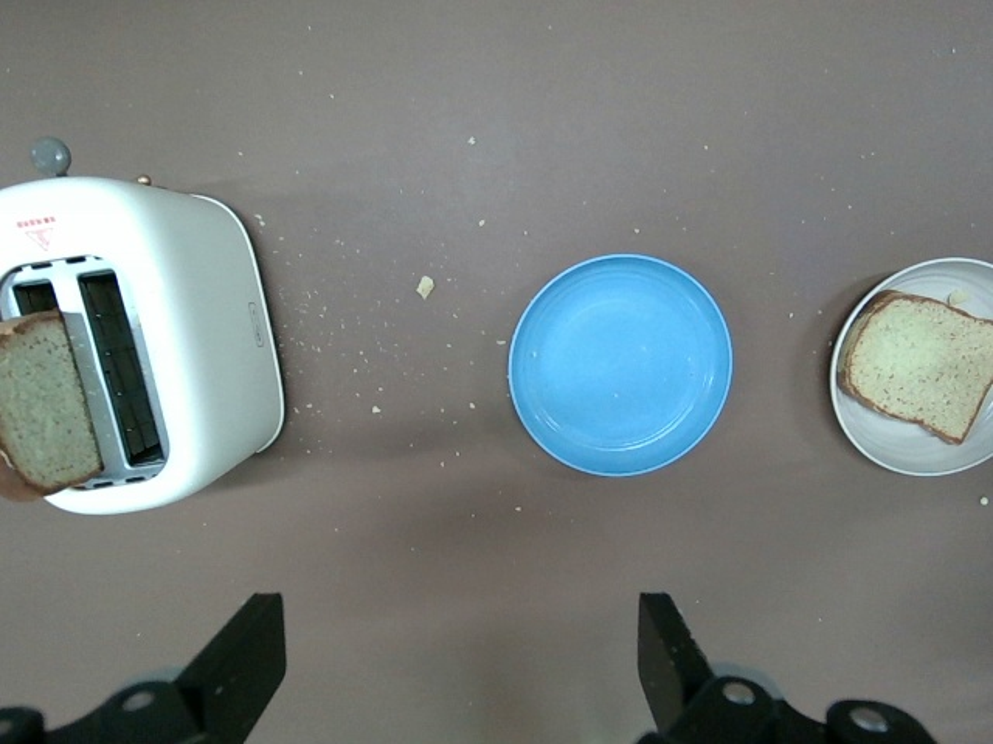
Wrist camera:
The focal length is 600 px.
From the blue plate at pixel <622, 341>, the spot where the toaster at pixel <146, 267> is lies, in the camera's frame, 33.5 cm left, 3.7 cm up and 16.8 cm back.
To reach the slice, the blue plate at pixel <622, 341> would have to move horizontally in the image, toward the right.
